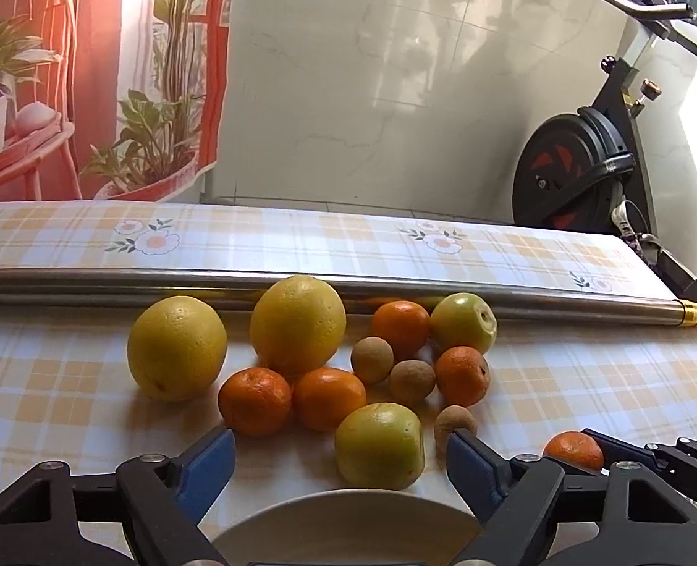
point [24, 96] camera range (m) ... 0.54
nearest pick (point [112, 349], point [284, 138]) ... point [112, 349]
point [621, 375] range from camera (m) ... 0.34
